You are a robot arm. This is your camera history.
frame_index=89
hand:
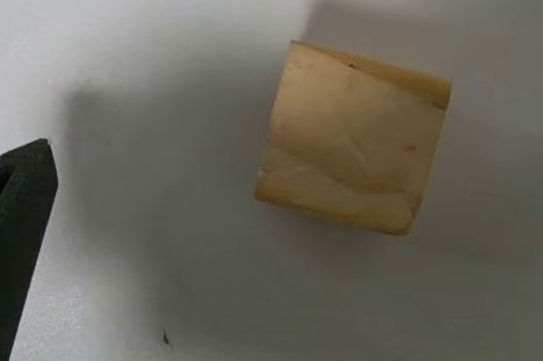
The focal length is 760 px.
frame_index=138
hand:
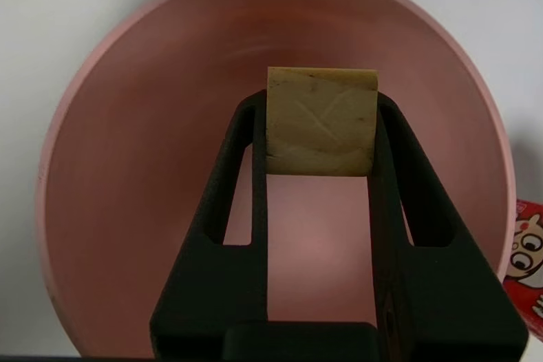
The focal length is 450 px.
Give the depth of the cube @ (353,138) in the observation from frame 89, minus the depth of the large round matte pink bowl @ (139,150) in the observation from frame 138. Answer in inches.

-2.6 inches

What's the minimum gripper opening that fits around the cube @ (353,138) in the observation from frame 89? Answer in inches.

1.0 inches

